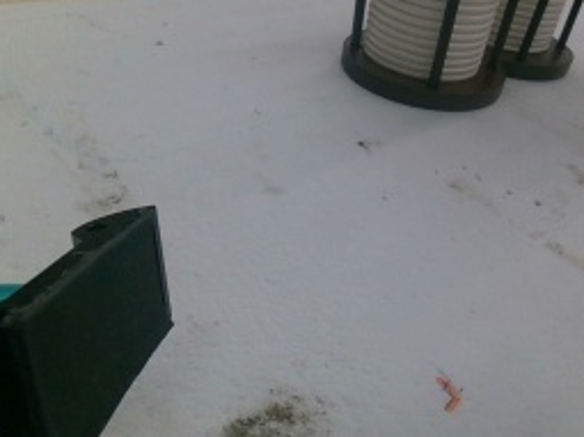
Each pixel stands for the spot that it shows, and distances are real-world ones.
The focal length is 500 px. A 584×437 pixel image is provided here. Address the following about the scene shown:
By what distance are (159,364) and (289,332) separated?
3.8 cm

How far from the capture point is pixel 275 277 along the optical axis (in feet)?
0.56

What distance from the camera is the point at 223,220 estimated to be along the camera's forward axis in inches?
7.58

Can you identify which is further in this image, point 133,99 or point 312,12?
point 312,12

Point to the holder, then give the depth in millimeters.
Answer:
[433, 81], 279 millimeters

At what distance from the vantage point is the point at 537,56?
34.5 centimetres

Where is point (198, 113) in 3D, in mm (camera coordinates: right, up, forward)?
(-46, 53, 256)

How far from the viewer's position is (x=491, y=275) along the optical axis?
0.592ft

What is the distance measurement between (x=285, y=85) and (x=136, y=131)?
0.09m

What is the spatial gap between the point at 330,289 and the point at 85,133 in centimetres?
13.6

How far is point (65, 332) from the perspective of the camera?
0.07 meters

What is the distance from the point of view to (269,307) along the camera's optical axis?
0.16m

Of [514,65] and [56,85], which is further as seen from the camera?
[514,65]

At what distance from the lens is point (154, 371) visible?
14.0cm

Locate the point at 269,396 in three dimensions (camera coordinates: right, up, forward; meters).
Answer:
(-0.006, -0.049, 0.137)

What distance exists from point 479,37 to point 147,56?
194 mm

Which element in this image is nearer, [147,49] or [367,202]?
[367,202]

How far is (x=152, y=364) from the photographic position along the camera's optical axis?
5.59 inches
